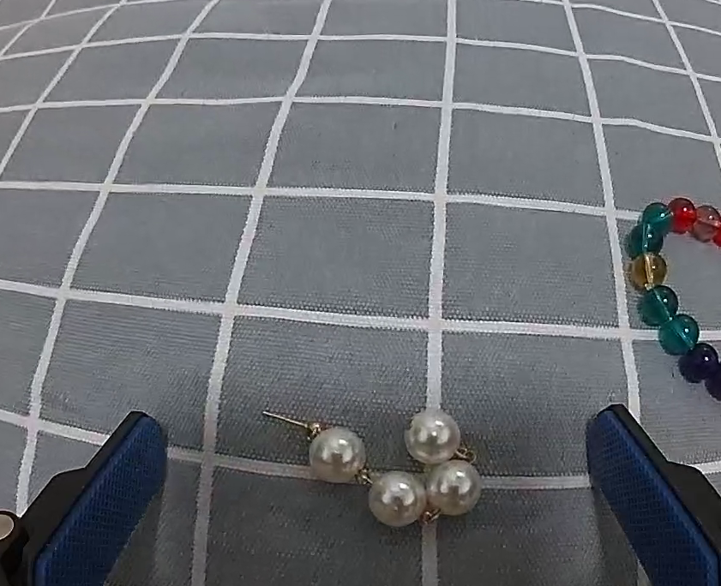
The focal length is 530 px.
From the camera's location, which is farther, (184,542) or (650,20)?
(650,20)

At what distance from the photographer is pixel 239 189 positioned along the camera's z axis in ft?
0.47

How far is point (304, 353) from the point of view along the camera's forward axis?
120 mm

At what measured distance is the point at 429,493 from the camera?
0.10 meters

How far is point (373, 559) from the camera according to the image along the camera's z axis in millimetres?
100

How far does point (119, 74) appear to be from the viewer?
0.553ft

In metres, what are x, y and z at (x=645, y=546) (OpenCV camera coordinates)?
(0.051, 0.047, 0.078)

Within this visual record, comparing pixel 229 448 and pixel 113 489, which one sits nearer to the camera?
pixel 113 489

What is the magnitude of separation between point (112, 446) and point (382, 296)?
0.230 feet

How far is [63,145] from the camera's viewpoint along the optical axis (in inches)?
6.03

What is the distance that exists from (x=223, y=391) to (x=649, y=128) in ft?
0.50

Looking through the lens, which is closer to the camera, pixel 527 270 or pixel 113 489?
pixel 113 489

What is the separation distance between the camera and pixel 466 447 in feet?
0.36

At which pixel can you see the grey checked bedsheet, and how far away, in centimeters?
[380,71], 16.3 centimeters

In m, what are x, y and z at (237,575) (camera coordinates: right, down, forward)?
(-0.026, 0.060, 0.098)

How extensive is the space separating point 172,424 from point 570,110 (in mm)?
148

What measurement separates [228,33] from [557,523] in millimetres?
189

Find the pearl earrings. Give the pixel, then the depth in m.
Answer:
(396,499), 0.103 m

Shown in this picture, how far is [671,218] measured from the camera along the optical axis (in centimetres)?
13.0
